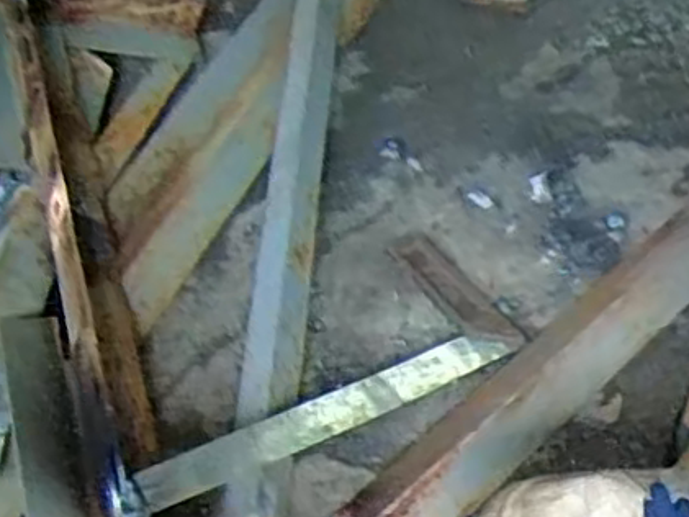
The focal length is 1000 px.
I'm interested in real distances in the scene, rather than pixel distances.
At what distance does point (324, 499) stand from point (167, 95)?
37.6cm

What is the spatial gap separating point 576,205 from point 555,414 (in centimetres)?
18.1

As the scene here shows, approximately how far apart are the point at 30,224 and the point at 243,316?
0.493ft

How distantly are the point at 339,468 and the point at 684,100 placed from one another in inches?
16.03

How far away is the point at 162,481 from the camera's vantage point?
503 millimetres

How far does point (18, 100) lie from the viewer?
2.305 ft

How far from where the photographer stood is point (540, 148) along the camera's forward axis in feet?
2.405

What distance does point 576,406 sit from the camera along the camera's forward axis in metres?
0.582

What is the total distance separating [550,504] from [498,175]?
33.9 centimetres

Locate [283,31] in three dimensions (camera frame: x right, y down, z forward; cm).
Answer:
(-5.0, -18.6, 82.2)

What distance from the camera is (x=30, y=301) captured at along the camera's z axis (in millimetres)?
616

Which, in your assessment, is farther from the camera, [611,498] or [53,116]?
[53,116]

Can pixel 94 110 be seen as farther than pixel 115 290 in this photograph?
Yes

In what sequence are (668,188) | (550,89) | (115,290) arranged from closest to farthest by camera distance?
(115,290), (668,188), (550,89)

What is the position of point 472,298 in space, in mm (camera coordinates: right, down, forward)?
(83, 26, 644)

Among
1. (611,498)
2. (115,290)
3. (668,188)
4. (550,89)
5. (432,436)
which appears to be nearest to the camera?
(611,498)

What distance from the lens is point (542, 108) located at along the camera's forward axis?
2.515 ft

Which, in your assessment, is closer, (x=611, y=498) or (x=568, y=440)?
(x=611, y=498)

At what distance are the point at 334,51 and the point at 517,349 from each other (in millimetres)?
315

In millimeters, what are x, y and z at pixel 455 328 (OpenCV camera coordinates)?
(70, 44, 628)

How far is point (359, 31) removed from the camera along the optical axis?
33.15 inches

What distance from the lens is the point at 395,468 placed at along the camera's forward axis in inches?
21.72

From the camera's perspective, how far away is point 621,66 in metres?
0.800
